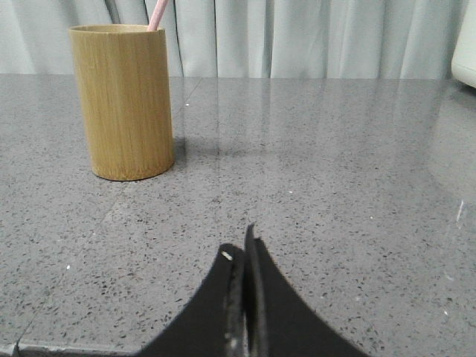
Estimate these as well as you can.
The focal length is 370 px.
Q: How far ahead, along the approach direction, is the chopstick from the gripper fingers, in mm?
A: 233 mm.
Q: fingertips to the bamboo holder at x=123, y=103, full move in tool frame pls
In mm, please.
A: Left: 100 mm; up: 15 mm; forward: 213 mm.
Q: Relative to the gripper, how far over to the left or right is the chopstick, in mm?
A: Left: 69 mm.
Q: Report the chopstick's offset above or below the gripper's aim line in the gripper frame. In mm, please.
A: Up: 85 mm.
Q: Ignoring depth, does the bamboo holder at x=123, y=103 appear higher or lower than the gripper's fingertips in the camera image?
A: Higher.
